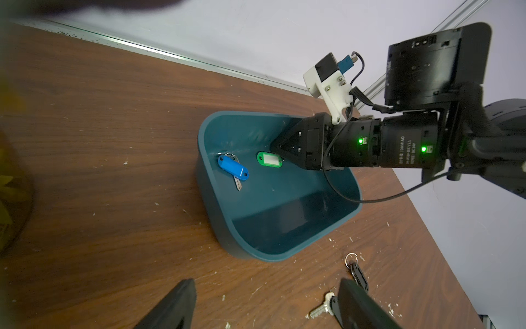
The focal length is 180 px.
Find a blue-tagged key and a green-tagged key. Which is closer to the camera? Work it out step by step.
Blue-tagged key: pixel (227, 163), depth ≈ 25.9 cm
Green-tagged key: pixel (267, 159), depth ≈ 30.7 cm
Compare the depths: 25.9 < 30.7
Answer: blue-tagged key
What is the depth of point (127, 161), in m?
0.204
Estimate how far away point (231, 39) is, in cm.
35.3
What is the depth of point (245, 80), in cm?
39.4
